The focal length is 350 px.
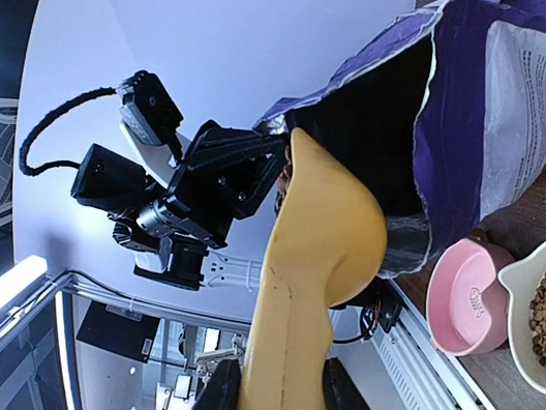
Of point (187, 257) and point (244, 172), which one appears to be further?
point (187, 257)

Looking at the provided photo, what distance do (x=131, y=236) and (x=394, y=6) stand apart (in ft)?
2.496

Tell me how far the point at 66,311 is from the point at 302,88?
12.712ft

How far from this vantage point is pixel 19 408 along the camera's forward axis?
115.32 inches

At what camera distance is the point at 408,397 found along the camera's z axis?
44.6 centimetres

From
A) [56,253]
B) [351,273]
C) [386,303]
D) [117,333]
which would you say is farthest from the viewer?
[117,333]

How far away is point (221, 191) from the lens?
268 millimetres

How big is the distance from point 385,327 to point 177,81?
26.21 inches

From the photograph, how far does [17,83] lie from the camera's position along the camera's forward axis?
6.942 ft

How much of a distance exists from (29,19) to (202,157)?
2.978 metres

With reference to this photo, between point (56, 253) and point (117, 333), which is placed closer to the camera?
point (56, 253)

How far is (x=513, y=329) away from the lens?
242 millimetres

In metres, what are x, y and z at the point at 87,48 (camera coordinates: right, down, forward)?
(-0.449, -0.371, 0.705)

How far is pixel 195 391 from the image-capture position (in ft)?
12.905

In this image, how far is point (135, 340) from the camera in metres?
0.920

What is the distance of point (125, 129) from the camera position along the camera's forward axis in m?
0.243

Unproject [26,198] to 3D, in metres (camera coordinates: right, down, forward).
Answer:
(-0.659, -0.009, 0.780)

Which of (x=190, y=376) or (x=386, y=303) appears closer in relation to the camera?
(x=386, y=303)

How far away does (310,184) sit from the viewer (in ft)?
0.415

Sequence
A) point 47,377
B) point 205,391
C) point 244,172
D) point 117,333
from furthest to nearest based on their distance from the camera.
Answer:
point 47,377
point 117,333
point 244,172
point 205,391

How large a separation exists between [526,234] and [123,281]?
868 mm

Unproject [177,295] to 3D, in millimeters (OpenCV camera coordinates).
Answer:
(-244, 233, 859)

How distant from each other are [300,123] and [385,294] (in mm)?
473
